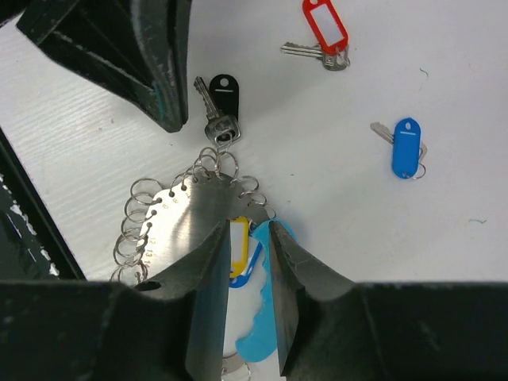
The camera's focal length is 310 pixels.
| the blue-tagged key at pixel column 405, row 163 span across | 0.021 metres |
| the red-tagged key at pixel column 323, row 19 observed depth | 0.230 metres |
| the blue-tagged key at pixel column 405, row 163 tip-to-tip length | 0.048 metres |
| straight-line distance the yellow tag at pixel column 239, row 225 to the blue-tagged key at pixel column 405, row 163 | 0.141 metres |
